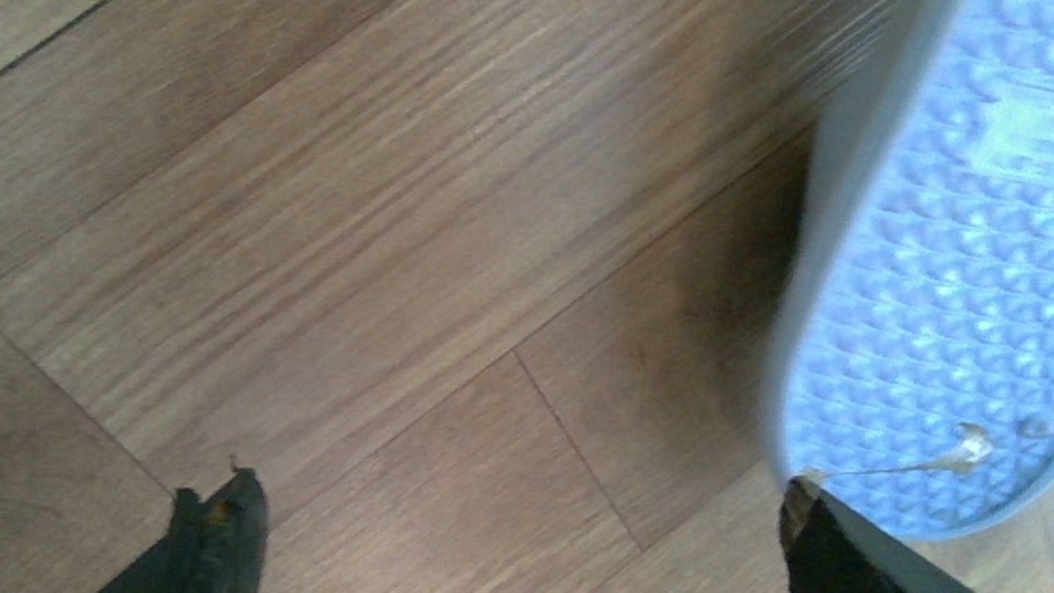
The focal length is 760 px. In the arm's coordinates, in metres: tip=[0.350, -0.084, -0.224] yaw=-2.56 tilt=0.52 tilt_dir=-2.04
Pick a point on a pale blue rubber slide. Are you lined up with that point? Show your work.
Pale blue rubber slide: at (909, 389)
Spot straight below the gripper: (279, 306)
Gap right in the image ~ 0.165 m
Gap up in the image ~ -0.021 m
Image right, in the arm's axes = (cos(yaw), sin(yaw)) = (cos(-2.56), sin(-2.56)) = (-0.836, -0.549)
Image up, in the arm's axes = (-sin(yaw), cos(yaw)) = (0.549, -0.836)
Move = gap right * image right + gap up * image up = 0.165 * (-0.836, -0.549) + (-0.021) * (0.549, -0.836) = (-0.149, -0.073) m
Goal = tip + move = (0.350, -0.084) + (-0.149, -0.073) = (0.201, -0.157) m
Length of the move = sqrt((-0.149)**2 + (-0.073)**2) = 0.166 m
Lined up (within 0.02 m)? 0.166 >= 0.02, so no
